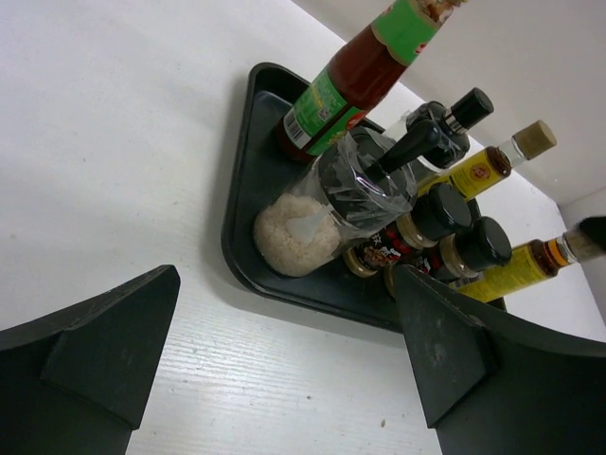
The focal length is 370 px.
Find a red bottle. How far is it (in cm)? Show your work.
Pixel: (366, 66)
Edge pixels: (342, 47), (390, 89)
Size in pixels = √((390 - 342)² + (89 - 47)²) = 64 px
Physical size ≈ 4.9 cm
Depth = focal length · physical size / size in pixels = 370 · 4.9 / 64 = 28.3 cm
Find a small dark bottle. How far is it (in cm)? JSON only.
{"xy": [440, 213], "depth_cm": 25.7}
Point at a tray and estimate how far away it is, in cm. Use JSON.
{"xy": [331, 289], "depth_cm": 30.8}
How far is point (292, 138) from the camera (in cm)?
33.2
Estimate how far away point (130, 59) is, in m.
0.291
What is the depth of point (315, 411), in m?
0.253
